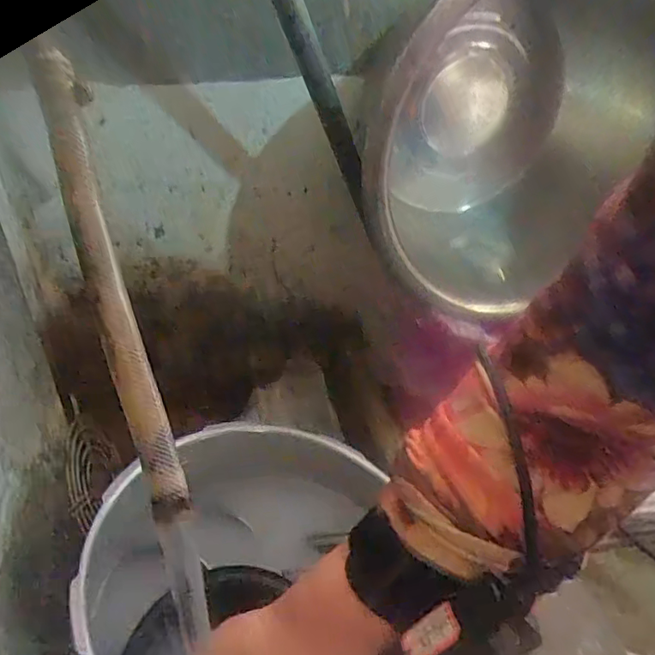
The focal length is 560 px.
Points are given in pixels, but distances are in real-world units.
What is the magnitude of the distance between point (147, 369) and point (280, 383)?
2.385ft

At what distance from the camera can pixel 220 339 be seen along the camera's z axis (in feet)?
3.279

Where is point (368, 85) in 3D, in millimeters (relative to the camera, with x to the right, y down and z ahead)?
(55, -329, 753)

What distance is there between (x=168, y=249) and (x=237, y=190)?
133 mm

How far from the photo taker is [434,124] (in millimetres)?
804

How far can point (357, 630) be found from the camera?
0.274 metres

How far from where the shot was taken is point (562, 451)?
0.252m

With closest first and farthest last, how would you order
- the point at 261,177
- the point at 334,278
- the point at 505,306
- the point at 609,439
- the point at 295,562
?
the point at 609,439, the point at 295,562, the point at 505,306, the point at 261,177, the point at 334,278

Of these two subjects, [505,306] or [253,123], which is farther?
[253,123]

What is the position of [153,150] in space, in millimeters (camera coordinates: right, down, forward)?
(-224, -227, 710)

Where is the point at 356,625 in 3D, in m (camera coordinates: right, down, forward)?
(0.014, 0.146, 0.275)

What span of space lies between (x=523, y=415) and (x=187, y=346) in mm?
814

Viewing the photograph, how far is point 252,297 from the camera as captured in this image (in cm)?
93.0

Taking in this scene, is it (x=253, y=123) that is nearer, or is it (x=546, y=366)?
(x=546, y=366)

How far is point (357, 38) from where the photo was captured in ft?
2.121

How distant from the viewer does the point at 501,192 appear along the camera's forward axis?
87.4 centimetres

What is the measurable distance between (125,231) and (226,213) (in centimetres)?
14.5

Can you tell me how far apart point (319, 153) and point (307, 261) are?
0.177 m

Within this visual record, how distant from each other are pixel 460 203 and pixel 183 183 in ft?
1.384

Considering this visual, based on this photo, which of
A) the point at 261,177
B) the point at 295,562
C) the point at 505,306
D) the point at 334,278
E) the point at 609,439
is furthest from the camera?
the point at 334,278

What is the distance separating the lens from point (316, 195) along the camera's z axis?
871 mm

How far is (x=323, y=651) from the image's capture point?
280 millimetres
